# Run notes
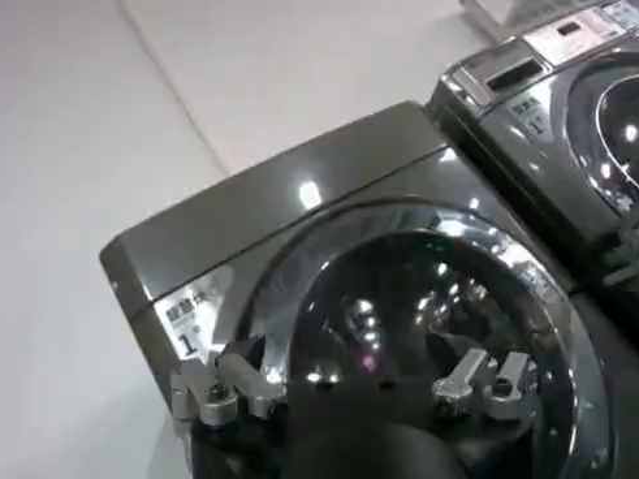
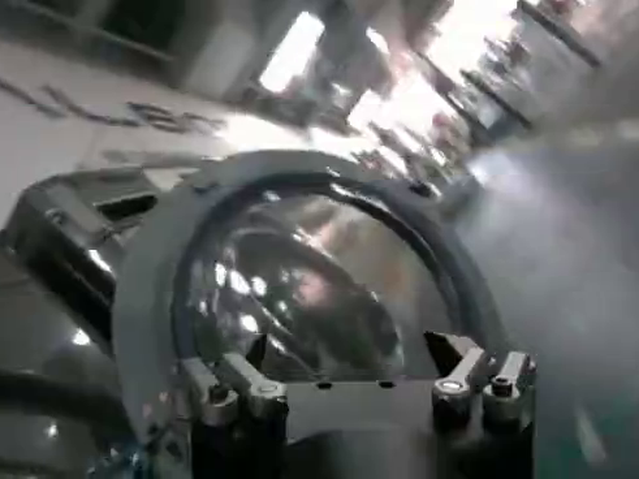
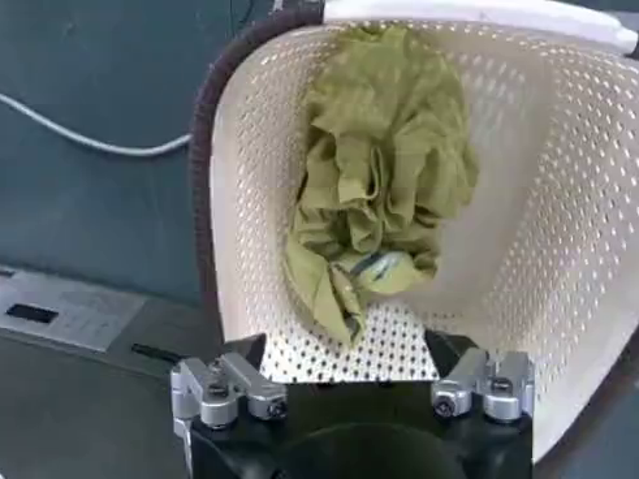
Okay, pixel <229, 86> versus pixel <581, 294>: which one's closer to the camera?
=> Pixel <229, 86> is closest.
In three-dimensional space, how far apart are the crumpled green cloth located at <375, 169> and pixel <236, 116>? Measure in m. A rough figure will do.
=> 0.1 m
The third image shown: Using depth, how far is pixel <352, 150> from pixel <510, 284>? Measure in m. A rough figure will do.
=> My estimate is 0.2 m.
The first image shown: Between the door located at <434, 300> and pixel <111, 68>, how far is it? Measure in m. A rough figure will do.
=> roughly 1.8 m
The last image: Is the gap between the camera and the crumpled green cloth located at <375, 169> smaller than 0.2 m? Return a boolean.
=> False
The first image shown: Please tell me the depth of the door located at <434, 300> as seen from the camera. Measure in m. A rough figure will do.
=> It's 0.7 m away.
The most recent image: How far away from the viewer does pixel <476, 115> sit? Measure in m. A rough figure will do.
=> Looks like 0.4 m.
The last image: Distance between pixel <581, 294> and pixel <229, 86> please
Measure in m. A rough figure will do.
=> Approximately 0.3 m.
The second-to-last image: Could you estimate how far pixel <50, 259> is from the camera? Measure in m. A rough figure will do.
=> 0.6 m from the camera.
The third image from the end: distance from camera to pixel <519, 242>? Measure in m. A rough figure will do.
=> The camera is 0.7 m from pixel <519, 242>.
